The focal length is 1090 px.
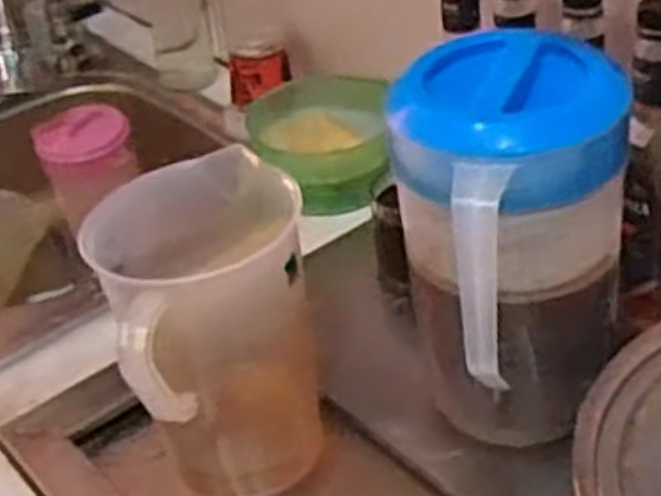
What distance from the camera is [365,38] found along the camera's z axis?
1.184 m

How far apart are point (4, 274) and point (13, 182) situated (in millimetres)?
132

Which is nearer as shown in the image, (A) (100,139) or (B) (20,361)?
(B) (20,361)

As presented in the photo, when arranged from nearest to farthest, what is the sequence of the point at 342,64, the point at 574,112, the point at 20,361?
the point at 574,112 → the point at 20,361 → the point at 342,64

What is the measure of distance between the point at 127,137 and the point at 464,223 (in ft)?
2.388

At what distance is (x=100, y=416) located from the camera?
34.85 inches

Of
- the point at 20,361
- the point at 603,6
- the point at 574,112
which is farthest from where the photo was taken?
the point at 20,361

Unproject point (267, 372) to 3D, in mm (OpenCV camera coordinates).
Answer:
(-47, 93, 813)

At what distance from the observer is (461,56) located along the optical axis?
0.704 meters

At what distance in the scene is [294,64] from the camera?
1253mm

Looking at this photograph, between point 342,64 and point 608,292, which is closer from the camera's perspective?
point 608,292

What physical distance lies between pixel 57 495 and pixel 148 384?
191mm

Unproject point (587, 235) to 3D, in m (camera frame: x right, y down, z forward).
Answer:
(0.168, -0.008, 0.704)

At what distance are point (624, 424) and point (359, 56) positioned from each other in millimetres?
710

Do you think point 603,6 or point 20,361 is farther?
point 20,361

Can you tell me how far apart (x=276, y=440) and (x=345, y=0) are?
54.8cm

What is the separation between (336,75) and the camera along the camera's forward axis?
122.4 centimetres

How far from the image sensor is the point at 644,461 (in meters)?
0.554

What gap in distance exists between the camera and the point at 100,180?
126.4 centimetres

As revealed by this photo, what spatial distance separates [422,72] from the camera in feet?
2.270

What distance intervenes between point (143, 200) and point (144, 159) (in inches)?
24.69

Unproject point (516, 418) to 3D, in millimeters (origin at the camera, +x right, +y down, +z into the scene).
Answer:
(133, 122, 773)

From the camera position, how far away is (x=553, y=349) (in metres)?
0.754
